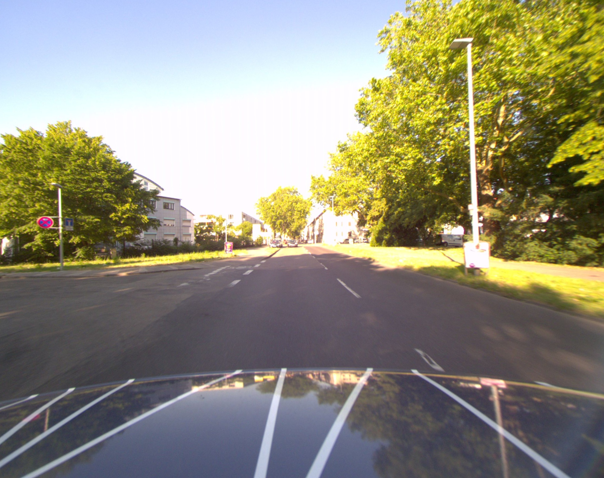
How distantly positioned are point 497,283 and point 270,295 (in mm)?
7051

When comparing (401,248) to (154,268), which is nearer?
(154,268)

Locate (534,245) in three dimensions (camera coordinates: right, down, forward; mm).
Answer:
(11414, 326, 13440)

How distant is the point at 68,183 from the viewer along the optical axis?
18696 millimetres

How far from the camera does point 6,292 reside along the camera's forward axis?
28.0 feet

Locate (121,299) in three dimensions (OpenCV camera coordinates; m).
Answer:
(-5.45, 1.83, 7.23)

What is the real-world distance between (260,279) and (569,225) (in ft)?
46.9

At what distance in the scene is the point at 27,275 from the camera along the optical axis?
1178 cm

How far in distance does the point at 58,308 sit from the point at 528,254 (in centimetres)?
1941

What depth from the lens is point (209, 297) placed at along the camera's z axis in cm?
742

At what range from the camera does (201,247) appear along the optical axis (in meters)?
31.6

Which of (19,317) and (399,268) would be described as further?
(399,268)

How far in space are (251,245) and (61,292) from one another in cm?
3533

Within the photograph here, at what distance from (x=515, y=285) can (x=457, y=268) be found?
3.84m

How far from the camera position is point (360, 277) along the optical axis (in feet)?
35.2

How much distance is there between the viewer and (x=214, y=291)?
825cm

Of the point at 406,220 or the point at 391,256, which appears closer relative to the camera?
the point at 391,256

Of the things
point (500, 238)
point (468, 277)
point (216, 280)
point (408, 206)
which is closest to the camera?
point (468, 277)

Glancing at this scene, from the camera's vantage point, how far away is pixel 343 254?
2507 centimetres

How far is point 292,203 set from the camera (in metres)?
71.1

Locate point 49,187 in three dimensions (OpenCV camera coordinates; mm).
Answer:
(-16625, -3403, 15518)

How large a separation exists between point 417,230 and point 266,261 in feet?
82.7

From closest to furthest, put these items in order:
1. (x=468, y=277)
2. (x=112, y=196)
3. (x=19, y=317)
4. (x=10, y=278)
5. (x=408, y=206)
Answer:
(x=19, y=317), (x=468, y=277), (x=10, y=278), (x=112, y=196), (x=408, y=206)
